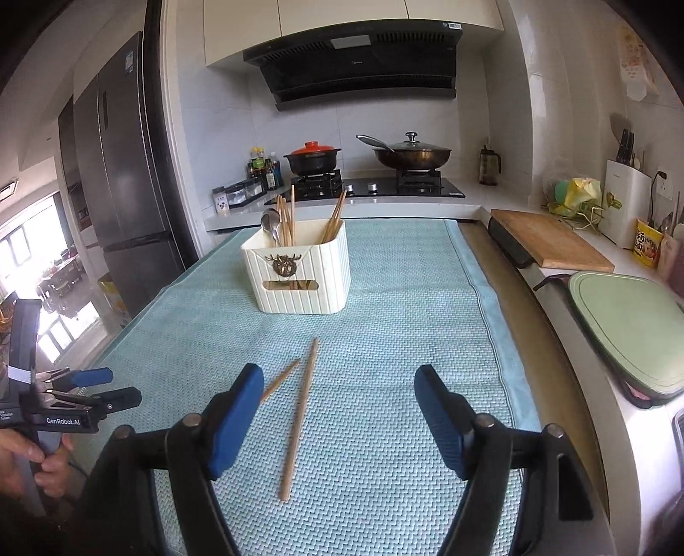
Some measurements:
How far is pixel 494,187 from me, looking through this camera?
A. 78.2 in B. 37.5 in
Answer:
B.
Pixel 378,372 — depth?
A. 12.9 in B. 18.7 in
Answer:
A.
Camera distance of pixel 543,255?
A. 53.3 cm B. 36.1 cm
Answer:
B.
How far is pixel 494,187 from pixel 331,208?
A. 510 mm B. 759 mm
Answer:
B.
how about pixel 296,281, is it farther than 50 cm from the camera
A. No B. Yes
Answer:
A.
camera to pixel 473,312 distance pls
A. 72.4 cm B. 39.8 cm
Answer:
B.
